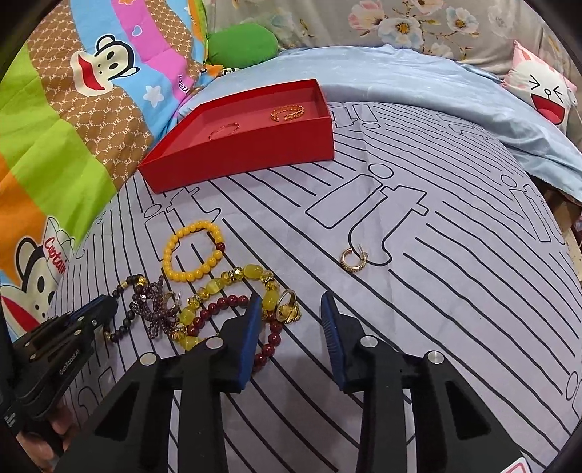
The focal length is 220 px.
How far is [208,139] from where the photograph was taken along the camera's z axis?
34.5 cm

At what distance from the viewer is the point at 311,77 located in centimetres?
40.0

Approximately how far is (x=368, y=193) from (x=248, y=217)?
108mm

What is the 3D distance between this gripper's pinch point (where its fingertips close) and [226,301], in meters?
0.05

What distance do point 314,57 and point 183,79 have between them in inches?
20.06

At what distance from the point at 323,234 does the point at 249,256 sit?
59mm

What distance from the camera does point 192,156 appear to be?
0.22 metres

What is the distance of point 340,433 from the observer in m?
0.09

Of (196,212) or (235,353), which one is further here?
(196,212)

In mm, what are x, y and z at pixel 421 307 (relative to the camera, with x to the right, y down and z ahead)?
(81, 39, 120)

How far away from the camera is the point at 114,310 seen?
0.15 metres

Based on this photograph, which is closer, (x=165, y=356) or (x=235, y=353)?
(x=235, y=353)

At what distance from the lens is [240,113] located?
1.275 feet

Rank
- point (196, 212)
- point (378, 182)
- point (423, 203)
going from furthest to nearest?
point (196, 212)
point (378, 182)
point (423, 203)

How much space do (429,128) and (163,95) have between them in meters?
0.56

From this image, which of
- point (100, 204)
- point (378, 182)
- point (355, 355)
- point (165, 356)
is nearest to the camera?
point (355, 355)

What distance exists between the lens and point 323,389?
10.5cm

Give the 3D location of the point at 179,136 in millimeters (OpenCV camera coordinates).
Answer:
(-190, -183, 315)

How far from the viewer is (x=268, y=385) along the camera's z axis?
0.366 feet

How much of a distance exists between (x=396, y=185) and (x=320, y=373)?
0.17 m

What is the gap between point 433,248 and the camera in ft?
0.47

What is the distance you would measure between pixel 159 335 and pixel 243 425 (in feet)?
0.30

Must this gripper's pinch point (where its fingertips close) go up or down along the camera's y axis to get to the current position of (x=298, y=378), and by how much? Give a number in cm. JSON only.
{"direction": "down", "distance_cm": 3.9}

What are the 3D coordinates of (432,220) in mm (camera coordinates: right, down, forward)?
(114, -20, 157)

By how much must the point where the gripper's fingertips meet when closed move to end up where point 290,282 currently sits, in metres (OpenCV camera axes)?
(-0.003, -0.011, 0.022)

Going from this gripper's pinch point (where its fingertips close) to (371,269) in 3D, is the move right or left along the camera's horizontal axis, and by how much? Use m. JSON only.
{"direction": "right", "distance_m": 0.052}

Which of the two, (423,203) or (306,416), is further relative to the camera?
(423,203)
